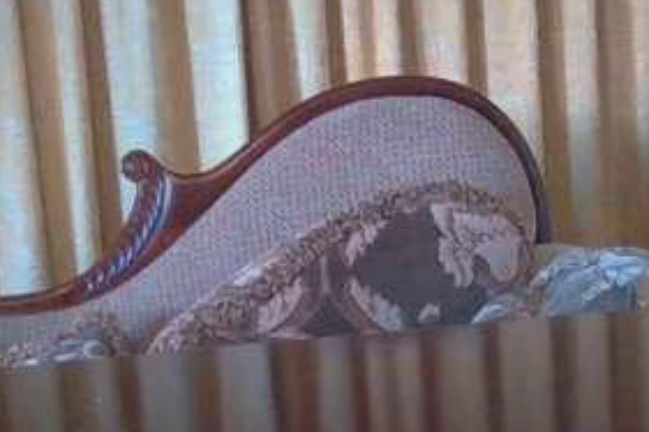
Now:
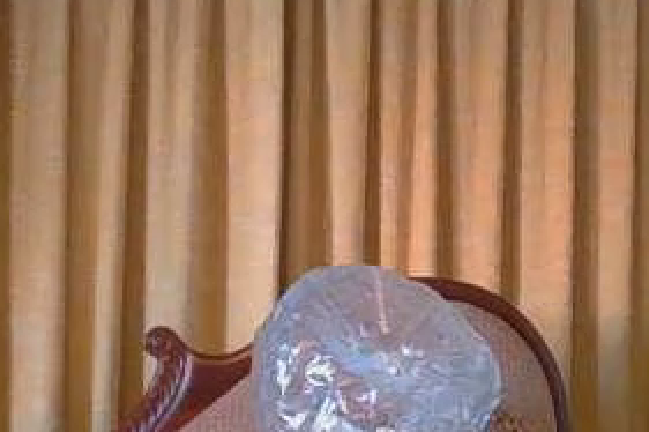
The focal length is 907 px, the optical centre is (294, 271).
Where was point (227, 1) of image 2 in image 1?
out of view
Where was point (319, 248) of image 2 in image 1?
[285, 67]
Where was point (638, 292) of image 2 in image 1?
[605, 85]
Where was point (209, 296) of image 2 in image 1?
[177, 125]
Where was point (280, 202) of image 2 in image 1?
[240, 23]
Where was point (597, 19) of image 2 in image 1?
out of view
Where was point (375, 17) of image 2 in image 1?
out of view
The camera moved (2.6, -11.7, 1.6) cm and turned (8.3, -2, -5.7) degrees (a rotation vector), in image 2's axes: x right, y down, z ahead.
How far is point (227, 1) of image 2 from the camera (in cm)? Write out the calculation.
In image 1: out of view, so can't triangulate
Depth ≈ 233.8 cm
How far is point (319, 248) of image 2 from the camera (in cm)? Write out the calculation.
In image 1: (285, 67)
Lens distortion: small
Corrected for the turn = (285, 67) rotated by (-8.3, 2, 5.7) degrees = (330, 203)
Disparity in y = 203 - 248 = -45 px
Pixels from centre = 203 - 271 = -68 px
Depth = (focal length × move down - pixels from centre × move ahead) / disparity = (907 × (-11.7) - (-68) × 1.6) / (-45) = (-10611.9 - (-108.8)) / (-45) = -10503.1 / (-45) = 233.4 cm
